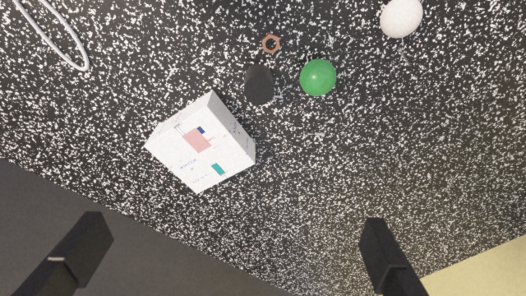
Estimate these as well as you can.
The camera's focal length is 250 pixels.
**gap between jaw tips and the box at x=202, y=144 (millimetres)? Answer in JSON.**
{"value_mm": 226}

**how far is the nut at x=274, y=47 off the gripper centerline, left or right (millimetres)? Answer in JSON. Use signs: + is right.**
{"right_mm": 23}

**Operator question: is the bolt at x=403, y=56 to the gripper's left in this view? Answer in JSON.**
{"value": false}

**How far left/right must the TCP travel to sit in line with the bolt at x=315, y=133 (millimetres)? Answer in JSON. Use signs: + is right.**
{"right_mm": 84}

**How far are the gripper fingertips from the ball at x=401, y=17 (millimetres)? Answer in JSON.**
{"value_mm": 265}

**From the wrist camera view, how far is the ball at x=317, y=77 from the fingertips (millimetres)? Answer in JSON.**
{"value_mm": 221}

